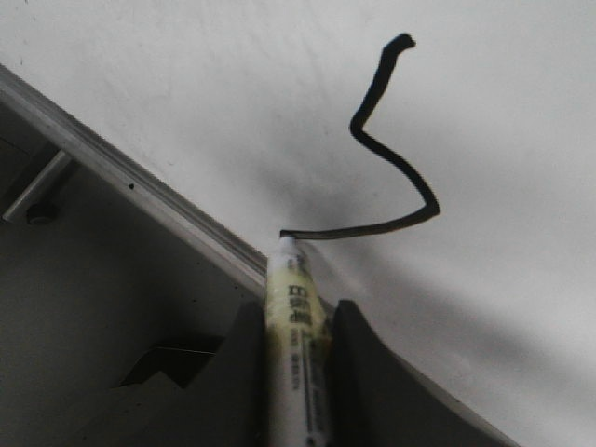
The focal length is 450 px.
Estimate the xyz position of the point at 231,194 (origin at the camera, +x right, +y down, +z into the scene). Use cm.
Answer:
(-3.0, -0.8, 19.3)

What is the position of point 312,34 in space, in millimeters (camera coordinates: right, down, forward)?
(3, -57, 146)

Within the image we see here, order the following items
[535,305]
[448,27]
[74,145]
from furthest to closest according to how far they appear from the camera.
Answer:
[74,145]
[535,305]
[448,27]

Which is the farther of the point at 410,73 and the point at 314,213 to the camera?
the point at 314,213

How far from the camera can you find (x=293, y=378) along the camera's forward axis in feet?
0.30

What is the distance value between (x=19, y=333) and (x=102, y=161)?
124.1 cm

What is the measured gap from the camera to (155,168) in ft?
0.69

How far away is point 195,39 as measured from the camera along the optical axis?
170mm

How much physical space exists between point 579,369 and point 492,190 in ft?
0.22

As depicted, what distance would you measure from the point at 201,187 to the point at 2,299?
131.3 centimetres

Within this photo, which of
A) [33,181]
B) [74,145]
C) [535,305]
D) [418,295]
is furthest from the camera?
[33,181]

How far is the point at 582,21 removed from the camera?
11.0 cm

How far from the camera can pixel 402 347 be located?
18.2 cm

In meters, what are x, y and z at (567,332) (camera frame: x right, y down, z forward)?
(0.084, 0.038, 0.146)

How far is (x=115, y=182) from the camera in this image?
0.22 metres

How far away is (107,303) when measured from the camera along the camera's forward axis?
1.20 m

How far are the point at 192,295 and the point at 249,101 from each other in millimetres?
1065

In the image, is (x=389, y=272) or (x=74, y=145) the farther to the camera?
(x=74, y=145)

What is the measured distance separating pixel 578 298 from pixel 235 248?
13.0cm

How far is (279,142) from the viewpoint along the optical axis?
0.558 feet

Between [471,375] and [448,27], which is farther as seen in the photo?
[471,375]

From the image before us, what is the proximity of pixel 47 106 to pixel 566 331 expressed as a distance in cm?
24.6

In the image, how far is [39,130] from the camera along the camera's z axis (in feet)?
0.77
